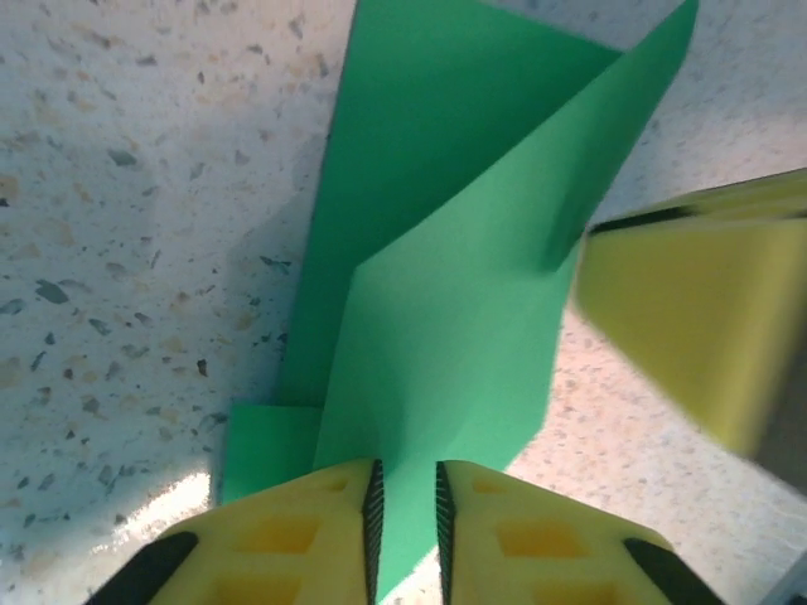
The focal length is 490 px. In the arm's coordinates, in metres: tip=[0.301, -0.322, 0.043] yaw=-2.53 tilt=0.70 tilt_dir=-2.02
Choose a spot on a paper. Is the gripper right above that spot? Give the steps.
Paper: at (441, 252)
Spot straight below the gripper: (380, 461)
Offset right in the image ≈ 0.007 m
Offset up in the image ≈ 0.044 m
Image right, in the arm's axes = (cos(yaw), sin(yaw)) = (cos(-2.53), sin(-2.53)) = (-0.819, -0.574)
Image up, in the arm's axes = (-sin(yaw), cos(yaw)) = (0.574, -0.819)
Move = offset right * image right + offset up * image up = 0.007 * (-0.819, -0.574) + 0.044 * (0.574, -0.819) = (0.020, -0.040) m
Goal = tip + move = (0.301, -0.322) + (0.020, -0.040) = (0.321, -0.362) m
Length of the move = sqrt(0.020^2 + (-0.040)^2) = 0.045 m
Lined up (within 0.02 m)? 0.045 >= 0.02, so no
